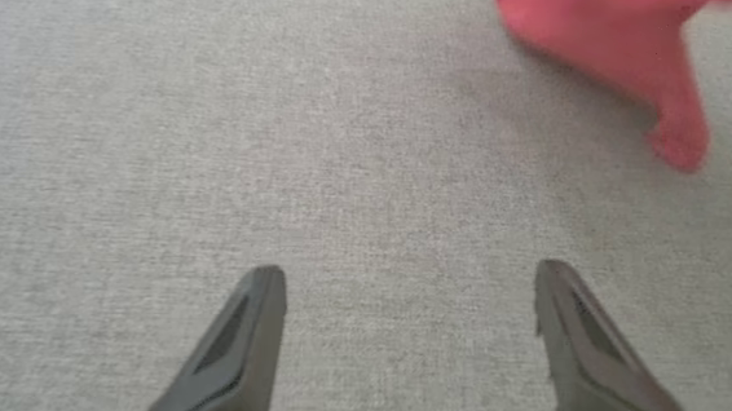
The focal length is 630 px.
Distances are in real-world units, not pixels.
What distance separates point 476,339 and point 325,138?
0.09 meters

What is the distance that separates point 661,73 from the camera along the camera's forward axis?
218mm

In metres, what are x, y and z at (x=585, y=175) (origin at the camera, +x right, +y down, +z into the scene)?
(0.078, -0.011, 0.220)

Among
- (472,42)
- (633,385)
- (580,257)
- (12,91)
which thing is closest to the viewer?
(633,385)

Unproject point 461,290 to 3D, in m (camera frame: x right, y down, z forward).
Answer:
(0.028, 0.025, 0.182)

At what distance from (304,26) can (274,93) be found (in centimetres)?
5.1

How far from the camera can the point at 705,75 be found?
28.1 cm

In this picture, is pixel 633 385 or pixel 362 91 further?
pixel 362 91

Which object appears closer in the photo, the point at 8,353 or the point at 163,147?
the point at 8,353

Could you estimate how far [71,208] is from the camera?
18.8 centimetres

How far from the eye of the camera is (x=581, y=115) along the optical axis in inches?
9.64

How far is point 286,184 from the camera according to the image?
0.664 feet

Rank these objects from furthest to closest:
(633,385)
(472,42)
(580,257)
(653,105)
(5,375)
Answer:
(472,42)
(653,105)
(580,257)
(5,375)
(633,385)

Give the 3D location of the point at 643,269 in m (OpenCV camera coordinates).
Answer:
(0.087, 0.020, 0.193)

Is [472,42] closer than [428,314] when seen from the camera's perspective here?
No

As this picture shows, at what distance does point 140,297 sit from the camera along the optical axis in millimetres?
170

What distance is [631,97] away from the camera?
25.8 cm

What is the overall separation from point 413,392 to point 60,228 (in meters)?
0.11

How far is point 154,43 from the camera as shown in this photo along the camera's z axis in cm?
25.1

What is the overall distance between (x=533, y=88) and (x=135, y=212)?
15.9 centimetres

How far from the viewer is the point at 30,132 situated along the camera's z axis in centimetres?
20.8

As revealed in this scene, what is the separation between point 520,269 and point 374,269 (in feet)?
0.15

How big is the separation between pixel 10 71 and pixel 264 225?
11.6 centimetres
